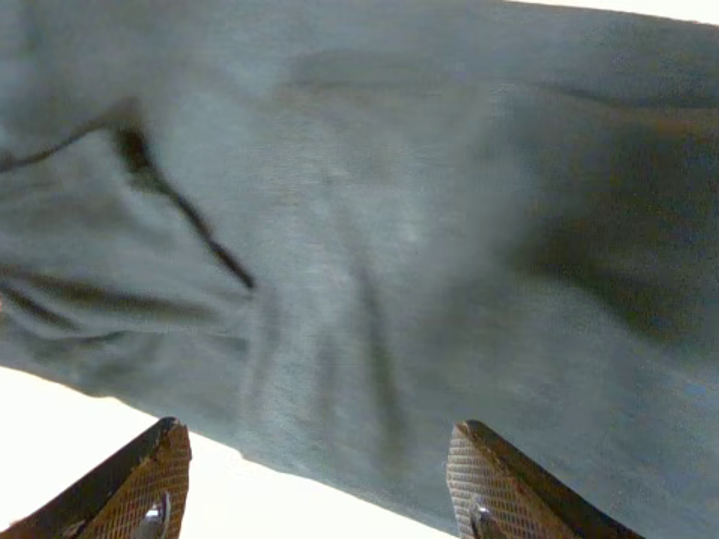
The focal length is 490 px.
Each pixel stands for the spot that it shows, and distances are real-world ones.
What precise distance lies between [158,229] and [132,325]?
0.056 meters

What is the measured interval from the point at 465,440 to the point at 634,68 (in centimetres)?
11.1

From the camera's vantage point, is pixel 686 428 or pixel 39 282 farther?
pixel 39 282

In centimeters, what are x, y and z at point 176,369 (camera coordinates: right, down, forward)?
(-9.7, 5.3, 24.9)

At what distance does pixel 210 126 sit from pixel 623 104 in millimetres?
142

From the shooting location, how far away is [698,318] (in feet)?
0.445

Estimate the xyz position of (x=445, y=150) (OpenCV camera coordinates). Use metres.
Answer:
(0.028, -0.039, 0.161)

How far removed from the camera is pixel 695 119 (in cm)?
13.1

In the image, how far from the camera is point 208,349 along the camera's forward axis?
235 millimetres

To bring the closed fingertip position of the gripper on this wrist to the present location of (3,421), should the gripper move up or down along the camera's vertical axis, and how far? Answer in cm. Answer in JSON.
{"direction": "down", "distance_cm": 8.6}

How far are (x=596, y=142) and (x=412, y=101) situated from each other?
0.056m

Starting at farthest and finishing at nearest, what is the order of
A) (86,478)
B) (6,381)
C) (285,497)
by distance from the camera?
(6,381) > (285,497) > (86,478)

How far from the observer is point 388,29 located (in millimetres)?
158

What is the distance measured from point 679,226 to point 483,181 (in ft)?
0.175

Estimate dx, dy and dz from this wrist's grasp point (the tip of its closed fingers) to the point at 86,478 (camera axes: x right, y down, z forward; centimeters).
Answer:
(-3.0, -0.5, -3.0)

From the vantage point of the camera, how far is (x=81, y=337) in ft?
0.826

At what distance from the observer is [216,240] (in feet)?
0.638

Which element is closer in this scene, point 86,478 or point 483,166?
point 86,478

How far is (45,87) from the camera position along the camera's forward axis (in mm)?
219

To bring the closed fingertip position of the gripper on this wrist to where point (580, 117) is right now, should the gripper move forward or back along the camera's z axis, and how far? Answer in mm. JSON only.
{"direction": "forward", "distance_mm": 47}

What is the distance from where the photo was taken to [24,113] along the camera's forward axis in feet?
0.744

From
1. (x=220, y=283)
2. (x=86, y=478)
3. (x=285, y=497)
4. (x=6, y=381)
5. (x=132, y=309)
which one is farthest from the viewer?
(x=6, y=381)

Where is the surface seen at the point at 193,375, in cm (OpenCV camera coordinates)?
(-8.5, 5.5, 24.4)

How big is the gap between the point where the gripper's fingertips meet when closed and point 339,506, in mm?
152

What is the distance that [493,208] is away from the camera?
0.519ft

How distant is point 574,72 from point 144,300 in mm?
190

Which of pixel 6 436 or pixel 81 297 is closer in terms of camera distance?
pixel 81 297
